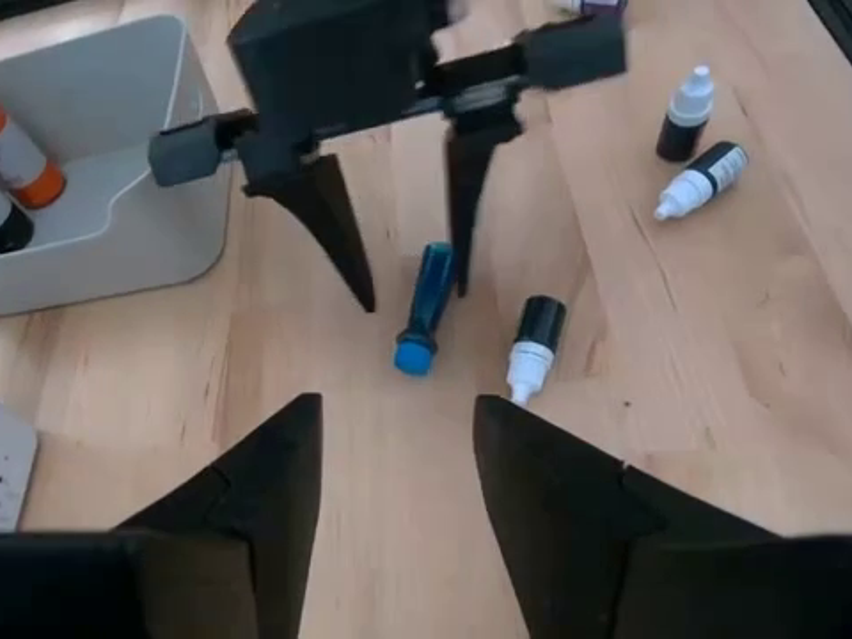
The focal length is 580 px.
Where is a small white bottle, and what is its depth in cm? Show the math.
Position in the image: (709, 176)
Opposite edges: (656, 211), (743, 151)
Apparent size = √((743 - 656)² + (211 - 151)²) = 106 px
Real size ≈ 4.8 cm
Distance from the camera = focal length · real size / apparent size = 580 · 4.8 / 106 = 26.3 cm
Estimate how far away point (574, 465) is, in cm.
7.4
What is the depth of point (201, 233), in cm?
31.3
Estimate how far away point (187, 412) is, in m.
0.29
